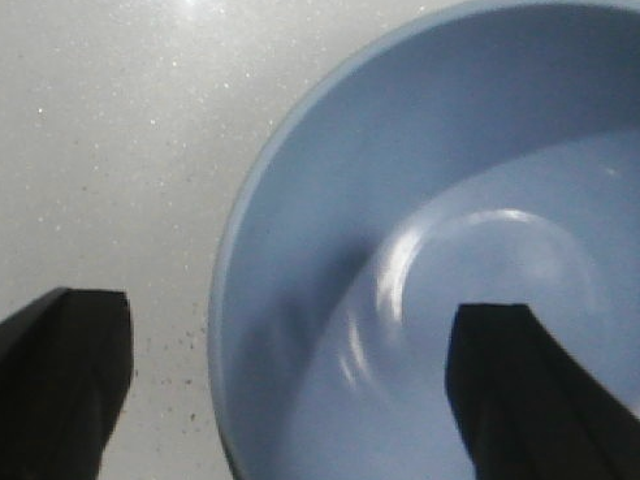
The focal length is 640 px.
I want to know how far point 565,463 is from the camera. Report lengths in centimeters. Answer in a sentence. From where the picture was taken, point 565,463 is about 7.7cm away.
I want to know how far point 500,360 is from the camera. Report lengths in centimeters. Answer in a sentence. From where the picture was taken, point 500,360 is about 9.5cm away.
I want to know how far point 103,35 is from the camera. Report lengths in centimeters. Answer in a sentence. From where the picture was taken, point 103,35 is about 19.4cm away.
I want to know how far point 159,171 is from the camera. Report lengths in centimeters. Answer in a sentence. From where the picture was taken, point 159,171 is about 19.2cm away.
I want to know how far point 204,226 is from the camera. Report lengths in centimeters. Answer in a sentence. From where the picture was taken, point 204,226 is about 19.0cm away.
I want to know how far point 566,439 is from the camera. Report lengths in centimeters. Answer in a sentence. From where the picture was taken, point 566,439 is about 8.0cm away.
